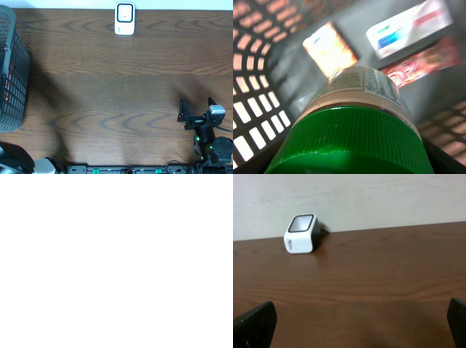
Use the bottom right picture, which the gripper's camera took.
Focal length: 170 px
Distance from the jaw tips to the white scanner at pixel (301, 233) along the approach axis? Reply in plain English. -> Measured along the approach axis, the fingertips are short of the white scanner at pixel (301, 233) by 0.396 m.
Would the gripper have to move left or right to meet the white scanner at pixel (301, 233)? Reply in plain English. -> From the hand's current position, the white scanner at pixel (301, 233) is to the left.
